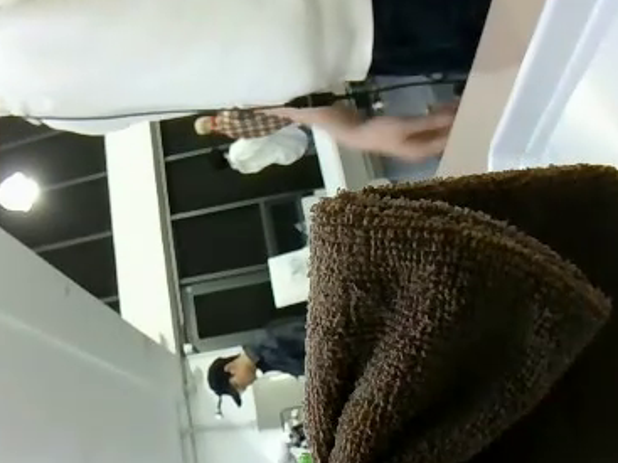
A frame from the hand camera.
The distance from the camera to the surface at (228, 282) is 5.730 m.
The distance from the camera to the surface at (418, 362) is 0.104 m.
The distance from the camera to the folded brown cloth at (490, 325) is 0.101 m.
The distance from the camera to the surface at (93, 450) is 3.447 m.
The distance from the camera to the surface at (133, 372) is 4.525 m.
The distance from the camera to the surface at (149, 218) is 5.391 m.
